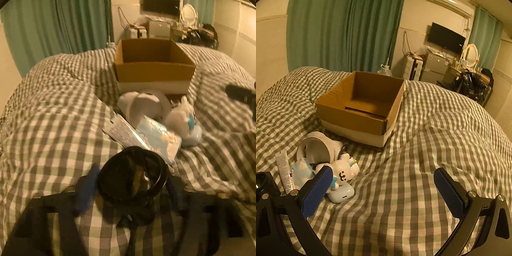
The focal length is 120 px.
Report the depth value at point (75, 199). Tell me briefly. -> 63 millimeters or so.
The blue cloud-print pack at (159, 138): how much farther than the checked duvet at (51, 134)? Tell me briefly. -> By about 38 millimeters.
Seen from the camera, which is farther off, point (83, 87) or the white tube at (122, 132)? Tell me briefly. -> It's point (83, 87).
Estimate depth: point (83, 166). Tell me briefly. -> About 125 millimeters from the camera.
Find the real distance, not the image one, between the blue cloud-print pack at (159, 138) and the checked duvet at (51, 134). Tell me briefly. -> 154 millimeters
How much distance separates the camera from point (90, 148)? Tell me briefly. -> 140 millimeters or so.
Estimate the true distance between the white tube at (122, 132) and point (75, 40). Tell me briefly. -> Around 2421 millimeters, point to point.
What's the z-distance of point (86, 58) from the camera? Tell me briefly. -> Point (86, 58) sits about 481 millimeters away.
